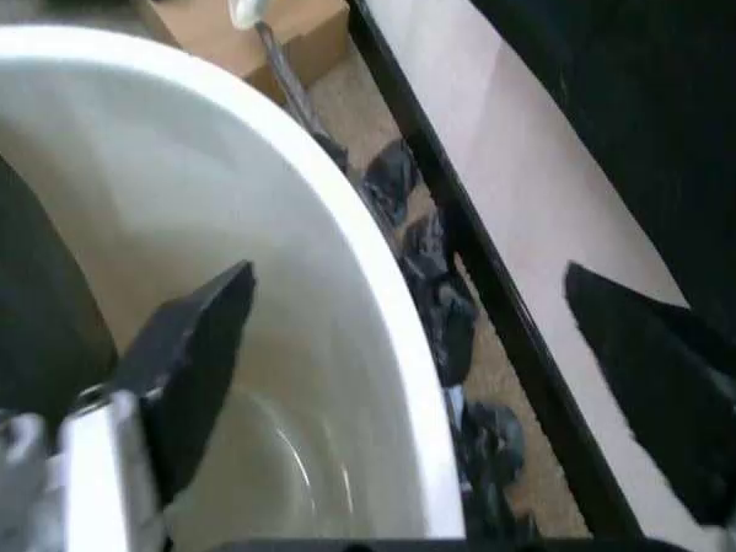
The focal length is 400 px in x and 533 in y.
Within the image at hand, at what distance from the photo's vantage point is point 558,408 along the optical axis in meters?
0.360

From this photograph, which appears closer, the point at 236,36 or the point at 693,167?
the point at 693,167

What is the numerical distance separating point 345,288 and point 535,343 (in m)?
0.290

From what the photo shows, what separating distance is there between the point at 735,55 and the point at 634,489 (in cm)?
25.3

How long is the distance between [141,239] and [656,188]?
9.77 inches

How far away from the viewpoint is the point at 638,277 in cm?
26.2

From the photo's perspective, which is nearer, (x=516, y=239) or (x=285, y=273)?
(x=285, y=273)

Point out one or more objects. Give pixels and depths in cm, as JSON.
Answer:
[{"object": "pale bucket", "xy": [291, 245], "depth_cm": 15.3}]

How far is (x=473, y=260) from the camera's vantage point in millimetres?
420

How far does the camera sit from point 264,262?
0.168m

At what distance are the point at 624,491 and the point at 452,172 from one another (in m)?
0.267

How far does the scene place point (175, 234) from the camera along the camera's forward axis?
176mm

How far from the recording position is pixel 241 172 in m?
0.147

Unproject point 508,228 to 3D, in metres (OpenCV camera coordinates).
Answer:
(0.130, -0.034, 0.372)

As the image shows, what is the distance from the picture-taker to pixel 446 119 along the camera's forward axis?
419 millimetres

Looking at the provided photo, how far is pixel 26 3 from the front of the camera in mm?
468

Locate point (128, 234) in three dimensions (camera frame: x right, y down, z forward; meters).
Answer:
(-0.108, -0.014, 0.178)
